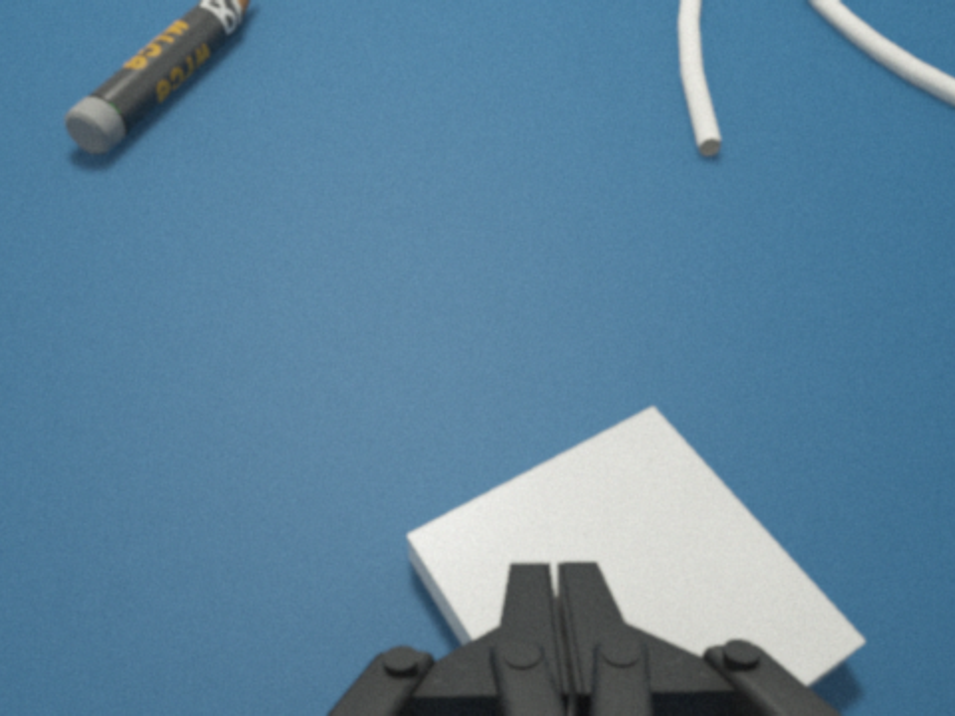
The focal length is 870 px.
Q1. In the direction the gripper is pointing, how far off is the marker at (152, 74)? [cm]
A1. 13.5 centimeters

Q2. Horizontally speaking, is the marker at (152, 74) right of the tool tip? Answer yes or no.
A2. No

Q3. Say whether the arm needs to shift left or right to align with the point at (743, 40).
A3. Right

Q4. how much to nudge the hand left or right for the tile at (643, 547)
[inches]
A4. 0.7 inches to the right

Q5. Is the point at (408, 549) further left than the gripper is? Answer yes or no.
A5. Yes

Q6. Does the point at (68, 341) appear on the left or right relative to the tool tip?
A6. Left

